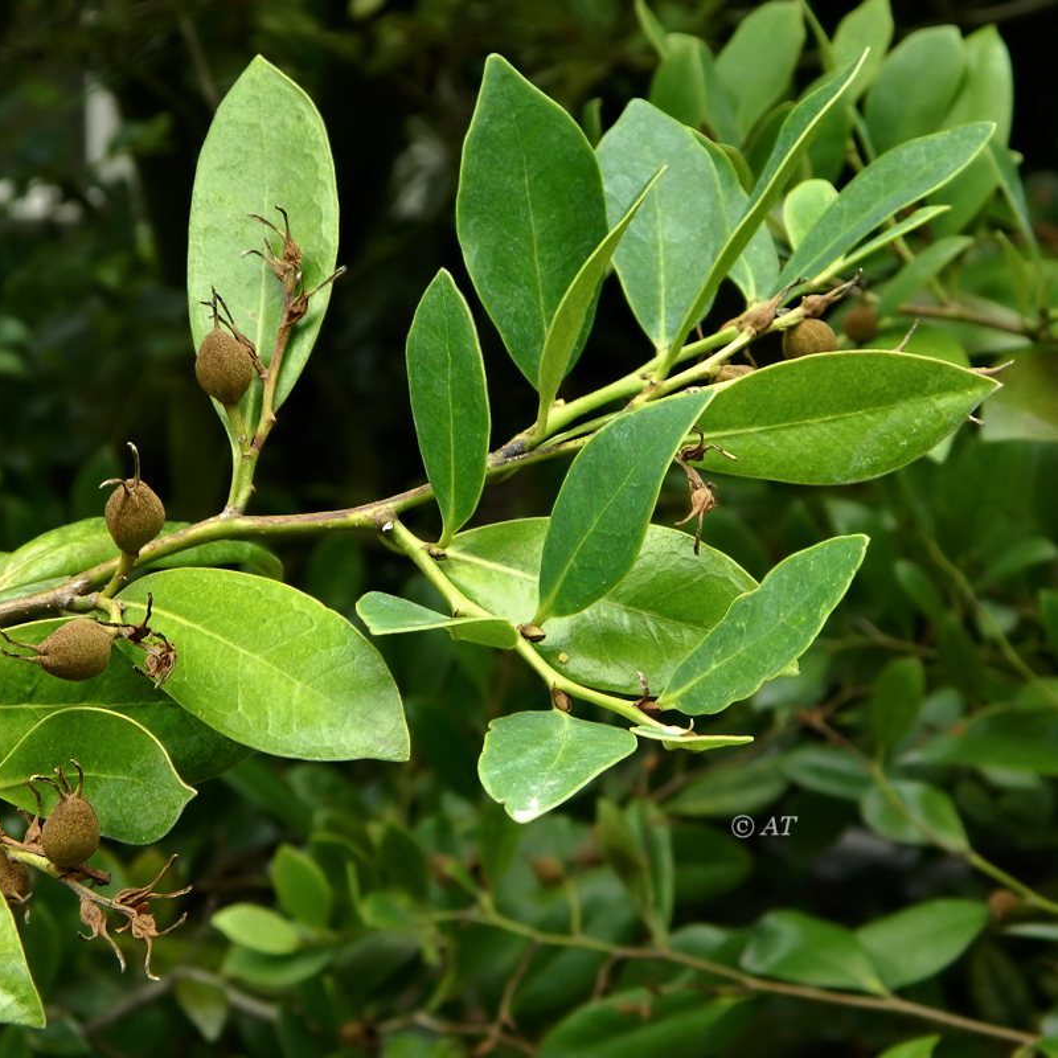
the fuzzy brown capsule at 70,650 measured width	0.9 centimeters
the fuzzy brown capsule at 70,650 measured length	1.7 centimeters
